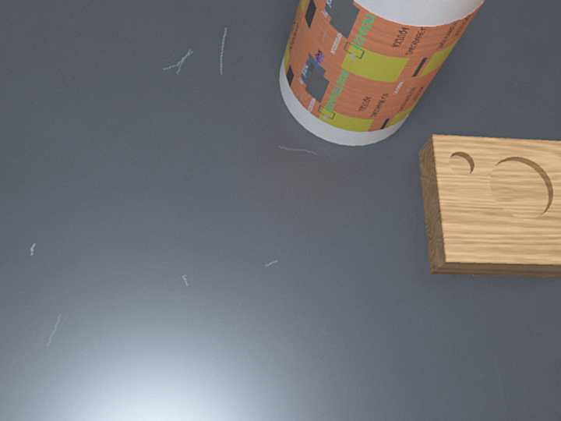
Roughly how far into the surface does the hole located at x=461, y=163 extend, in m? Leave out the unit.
0.005
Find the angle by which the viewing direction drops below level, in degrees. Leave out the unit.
67
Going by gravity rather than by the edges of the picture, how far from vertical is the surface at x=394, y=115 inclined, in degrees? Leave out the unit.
0
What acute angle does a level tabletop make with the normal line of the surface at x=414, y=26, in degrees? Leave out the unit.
1
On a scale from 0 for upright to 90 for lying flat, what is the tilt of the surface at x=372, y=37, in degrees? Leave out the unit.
0
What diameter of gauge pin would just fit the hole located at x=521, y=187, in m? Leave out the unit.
0.032
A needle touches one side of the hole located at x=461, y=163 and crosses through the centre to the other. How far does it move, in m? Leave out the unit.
0.012
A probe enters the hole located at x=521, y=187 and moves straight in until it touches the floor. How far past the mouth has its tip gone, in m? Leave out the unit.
0.005
